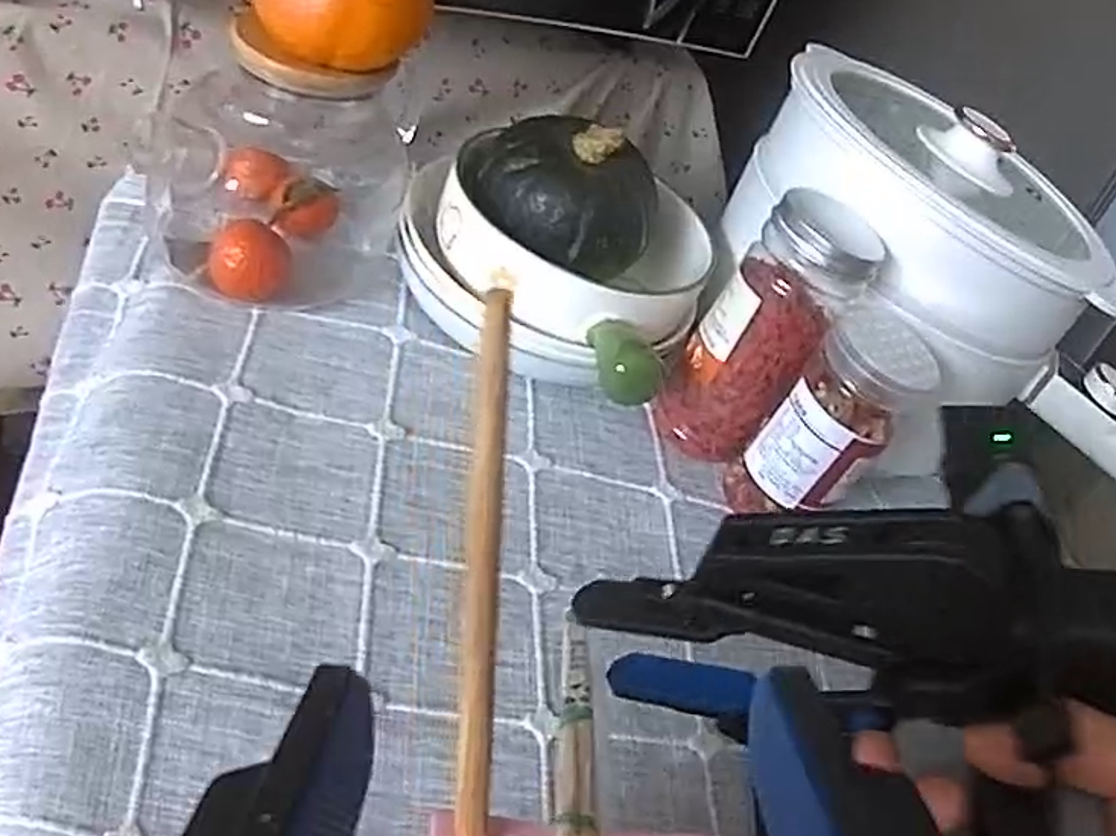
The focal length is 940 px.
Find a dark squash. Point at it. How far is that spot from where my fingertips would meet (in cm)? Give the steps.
Where the fingertips would meet: at (558, 702), depth ≈ 13.1 cm
Dark squash: at (569, 187), depth ≈ 45.0 cm
Ahead = object depth − fingertip depth = 45.0 − 13.1 = 31.9 cm
Right of the fingertips ≈ 0.5 cm
Down from the fingertips ≈ -16.9 cm
Distance = √(ahead² + right² + down²) = √(31.9² + 0.5² + (-16.9)²) = 36.1 cm
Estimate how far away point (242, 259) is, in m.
0.430
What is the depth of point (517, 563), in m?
0.401
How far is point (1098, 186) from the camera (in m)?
0.632
